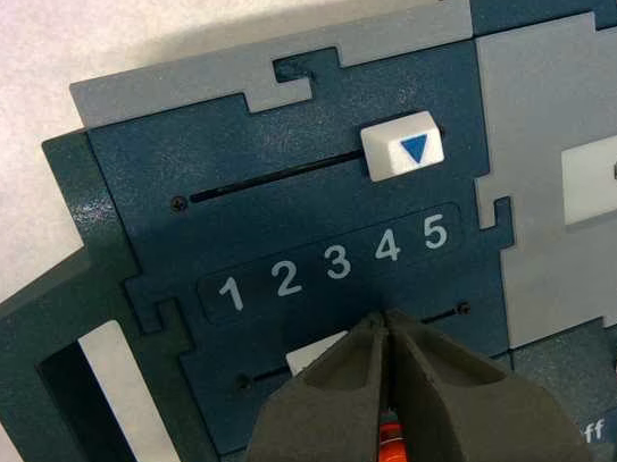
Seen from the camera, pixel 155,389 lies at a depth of 138 mm.
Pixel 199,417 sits 144 mm from the camera.
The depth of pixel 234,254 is 132 mm.
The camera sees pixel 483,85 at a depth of 132 mm.
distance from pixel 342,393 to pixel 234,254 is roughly 58 mm
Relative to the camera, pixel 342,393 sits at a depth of 84 mm.
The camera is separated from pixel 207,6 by 195 mm.
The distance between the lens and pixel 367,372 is 94 mm.
